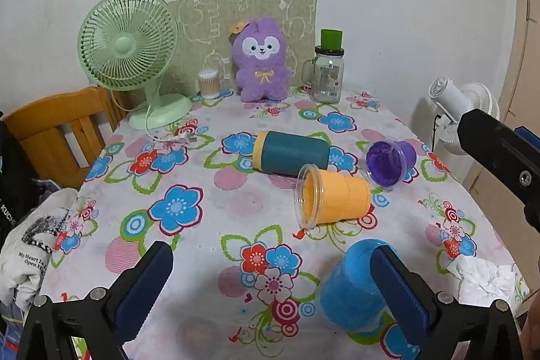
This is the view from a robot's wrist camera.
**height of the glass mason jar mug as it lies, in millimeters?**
127

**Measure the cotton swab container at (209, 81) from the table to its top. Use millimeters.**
73

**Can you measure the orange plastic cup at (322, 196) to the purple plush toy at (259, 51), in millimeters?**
429

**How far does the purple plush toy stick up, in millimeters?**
186

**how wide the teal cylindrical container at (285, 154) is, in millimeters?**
61

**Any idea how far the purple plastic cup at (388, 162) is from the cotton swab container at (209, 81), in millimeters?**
478

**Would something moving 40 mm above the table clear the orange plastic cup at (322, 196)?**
no

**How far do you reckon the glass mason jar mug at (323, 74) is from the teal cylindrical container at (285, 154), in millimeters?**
301

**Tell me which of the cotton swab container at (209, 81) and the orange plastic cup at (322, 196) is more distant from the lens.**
cotton swab container

